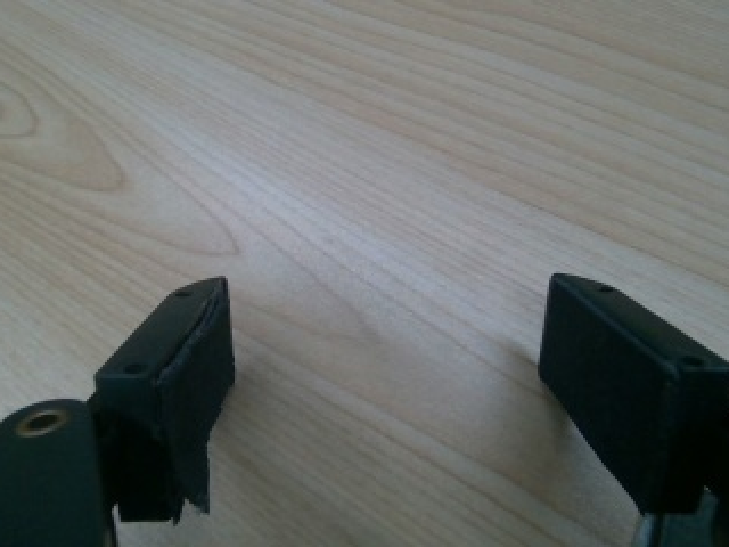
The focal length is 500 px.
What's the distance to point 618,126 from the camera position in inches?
Roughly 5.8 inches.

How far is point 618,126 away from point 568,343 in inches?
Roughly 3.6 inches.

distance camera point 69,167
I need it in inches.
Roughly 5.5 inches.

